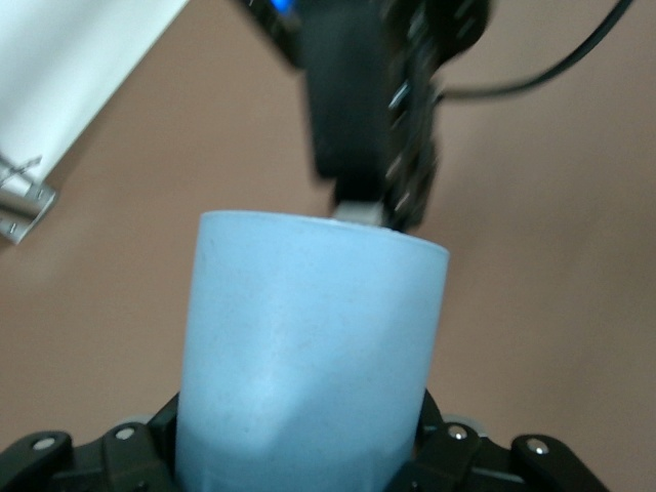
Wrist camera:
the spot at [278, 442] distance from viewpoint	0.100 metres.
pale cylinder visible	Y.
estimated 3D distance, the spot at [337, 406] to the spot at [196, 93]	0.581 metres.
